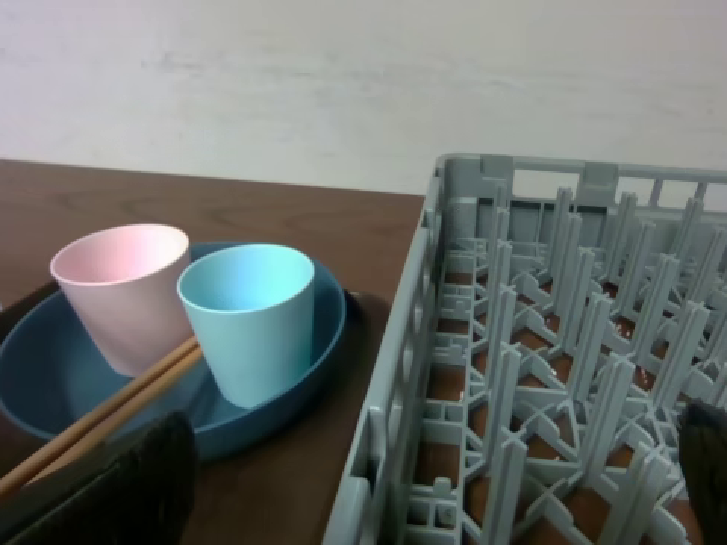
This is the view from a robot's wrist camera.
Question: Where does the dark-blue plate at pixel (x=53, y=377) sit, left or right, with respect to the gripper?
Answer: Left

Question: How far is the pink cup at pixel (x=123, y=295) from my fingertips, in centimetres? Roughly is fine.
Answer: Roughly 26 cm

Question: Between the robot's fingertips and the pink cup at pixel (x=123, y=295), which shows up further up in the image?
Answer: The pink cup at pixel (x=123, y=295)

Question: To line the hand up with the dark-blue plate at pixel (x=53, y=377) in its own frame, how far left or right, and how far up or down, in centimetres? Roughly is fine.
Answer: 23 cm to the left, 12 cm down

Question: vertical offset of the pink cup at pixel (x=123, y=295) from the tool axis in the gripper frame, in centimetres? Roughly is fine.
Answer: 6 cm down

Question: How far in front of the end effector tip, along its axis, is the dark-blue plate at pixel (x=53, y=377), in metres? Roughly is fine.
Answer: Roughly 0.17 m

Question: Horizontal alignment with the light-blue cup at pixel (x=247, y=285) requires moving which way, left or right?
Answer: Left

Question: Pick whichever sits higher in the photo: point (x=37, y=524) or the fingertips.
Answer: The fingertips

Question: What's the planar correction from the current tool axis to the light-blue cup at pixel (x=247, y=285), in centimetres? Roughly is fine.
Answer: 12 cm to the left, 7 cm down

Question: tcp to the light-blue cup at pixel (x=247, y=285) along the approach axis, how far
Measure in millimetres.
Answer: Roughly 209 mm

